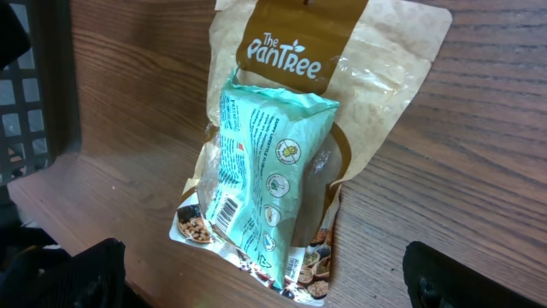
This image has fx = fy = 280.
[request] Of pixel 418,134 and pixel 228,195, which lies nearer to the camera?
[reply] pixel 418,134
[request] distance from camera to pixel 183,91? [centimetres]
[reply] 25.8
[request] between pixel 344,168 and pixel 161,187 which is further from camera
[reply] pixel 161,187
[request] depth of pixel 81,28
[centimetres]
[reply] 31.8
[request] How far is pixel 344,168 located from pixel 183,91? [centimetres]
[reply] 16.7
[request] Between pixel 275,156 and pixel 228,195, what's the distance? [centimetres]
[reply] 6.9
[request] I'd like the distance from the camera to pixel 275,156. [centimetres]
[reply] 14.3
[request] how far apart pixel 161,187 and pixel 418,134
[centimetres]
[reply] 26.9
